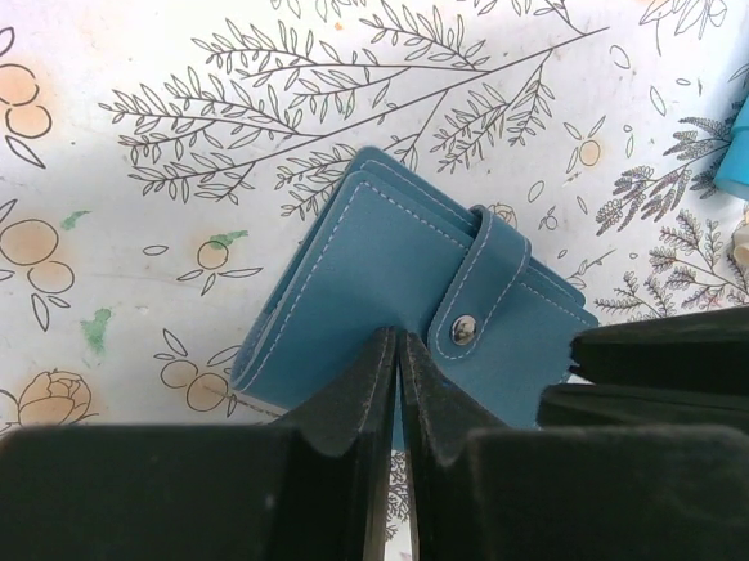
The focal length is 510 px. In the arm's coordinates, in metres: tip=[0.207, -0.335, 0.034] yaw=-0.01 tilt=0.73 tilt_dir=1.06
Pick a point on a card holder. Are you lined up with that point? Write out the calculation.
Card holder: pixel (386, 290)
Going straight down, the gripper lands at: (396, 342)
Offset right in the image ≈ -0.002 m
Offset up in the image ≈ 0.016 m
Image right, in the arm's axes = (cos(yaw), sin(yaw)) = (cos(-0.01), sin(-0.01)) = (1.000, -0.010)
Image up, in the arm's axes = (-sin(yaw), cos(yaw)) = (0.010, 1.000)
Move = offset right × image right + offset up × image up = -0.002 × (1.000, -0.010) + 0.016 × (0.010, 1.000) = (-0.002, 0.016) m
Target = tip + move = (0.207, -0.335) + (-0.002, 0.016) = (0.205, -0.319) m
Length of the move = √((-0.002)² + 0.016²) = 0.016 m
Lined up (within 0.02 m)? 0.016 < 0.02, so yes
